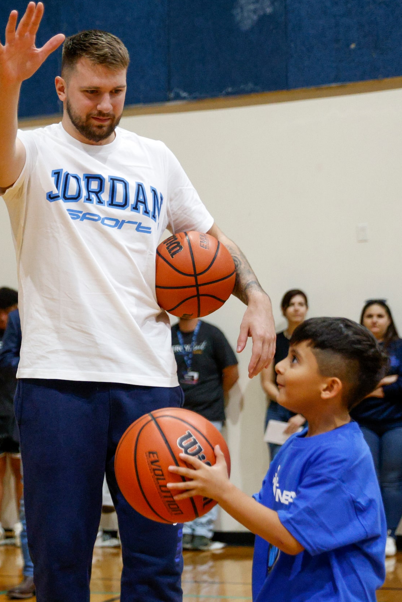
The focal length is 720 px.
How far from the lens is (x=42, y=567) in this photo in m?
1.90

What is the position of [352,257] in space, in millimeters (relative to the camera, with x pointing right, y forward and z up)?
(1296, 6209, 375)

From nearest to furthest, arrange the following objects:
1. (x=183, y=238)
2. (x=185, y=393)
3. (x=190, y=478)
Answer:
1. (x=190, y=478)
2. (x=183, y=238)
3. (x=185, y=393)

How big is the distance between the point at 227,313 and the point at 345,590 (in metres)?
4.67

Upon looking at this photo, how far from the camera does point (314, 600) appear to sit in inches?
74.9

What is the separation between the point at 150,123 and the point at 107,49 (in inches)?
194

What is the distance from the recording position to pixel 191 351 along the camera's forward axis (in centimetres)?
617

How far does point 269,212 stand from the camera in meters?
6.44

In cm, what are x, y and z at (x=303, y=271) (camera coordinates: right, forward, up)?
(90, 633, 26)

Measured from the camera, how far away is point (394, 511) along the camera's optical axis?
555 centimetres

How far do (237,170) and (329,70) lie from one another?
3.84ft

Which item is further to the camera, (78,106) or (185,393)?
(185,393)

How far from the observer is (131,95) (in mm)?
6896

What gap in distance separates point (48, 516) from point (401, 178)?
4962mm

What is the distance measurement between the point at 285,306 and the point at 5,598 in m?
3.13

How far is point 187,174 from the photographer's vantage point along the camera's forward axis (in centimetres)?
668

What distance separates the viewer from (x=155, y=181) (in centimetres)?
219

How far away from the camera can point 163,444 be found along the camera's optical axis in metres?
1.79

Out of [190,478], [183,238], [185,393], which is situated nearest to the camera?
[190,478]

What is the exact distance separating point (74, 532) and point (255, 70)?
5417 mm

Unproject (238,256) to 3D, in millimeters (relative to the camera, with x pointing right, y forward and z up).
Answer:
(126, 2403, 149)

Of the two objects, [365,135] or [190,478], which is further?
[365,135]

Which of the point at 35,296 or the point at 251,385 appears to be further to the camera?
the point at 251,385
